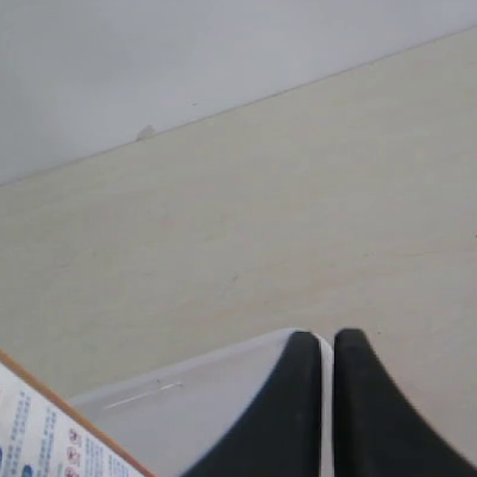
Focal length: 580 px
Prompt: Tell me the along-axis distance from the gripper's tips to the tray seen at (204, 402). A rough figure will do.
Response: Roughly 6 inches

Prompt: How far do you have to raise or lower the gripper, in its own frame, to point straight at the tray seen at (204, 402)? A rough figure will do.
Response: 5 inches down

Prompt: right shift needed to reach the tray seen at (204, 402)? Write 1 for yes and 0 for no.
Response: 0

